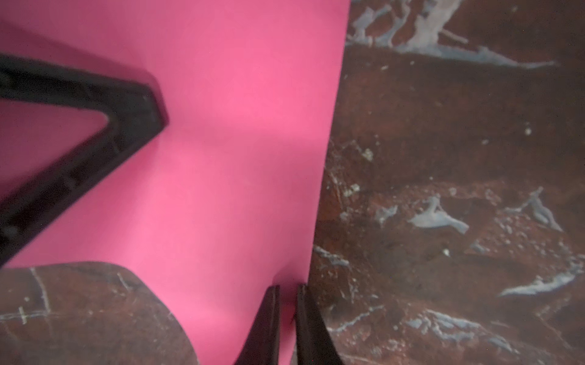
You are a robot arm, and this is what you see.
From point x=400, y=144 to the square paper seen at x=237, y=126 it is 6.6 cm.
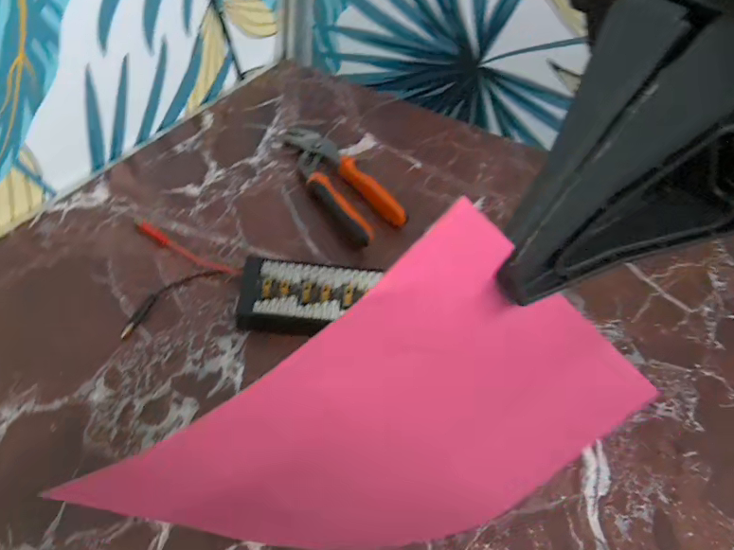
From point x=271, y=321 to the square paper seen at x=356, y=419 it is 31.3 cm.
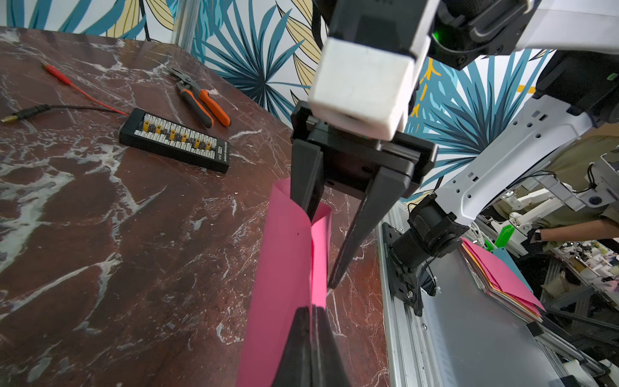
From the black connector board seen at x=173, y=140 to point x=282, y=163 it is 22.3 cm.
